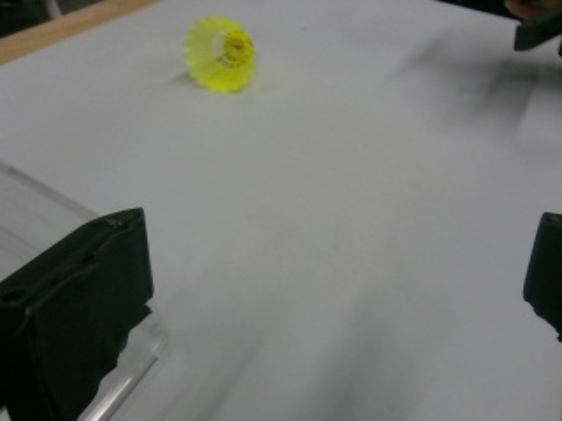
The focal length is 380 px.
> Point (x=51, y=178) is how far from the camera?
Options: 0.162 m | 0.271 m | 0.097 m | 0.058 m
0.271 m
> distance camera point (x=237, y=230)
Options: 0.247 m | 0.140 m
0.247 m
> Which is the closer of the two, point (x=478, y=57) or point (x=129, y=200)?
Options: point (x=129, y=200) | point (x=478, y=57)
point (x=129, y=200)
